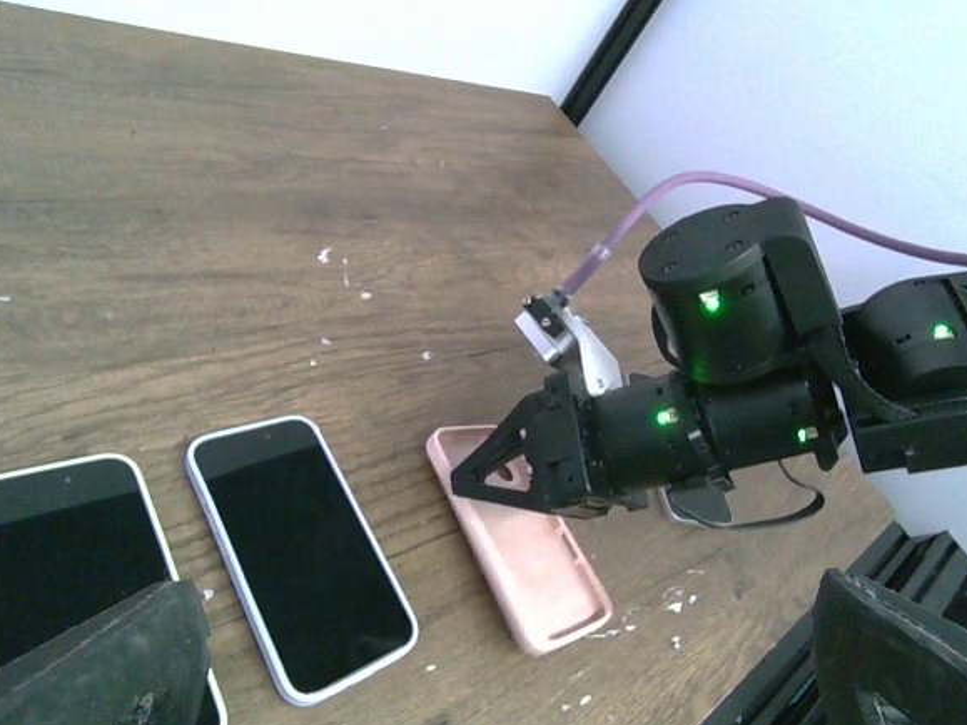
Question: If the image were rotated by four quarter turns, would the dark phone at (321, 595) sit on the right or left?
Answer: left

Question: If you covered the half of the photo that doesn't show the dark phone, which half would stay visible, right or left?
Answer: left

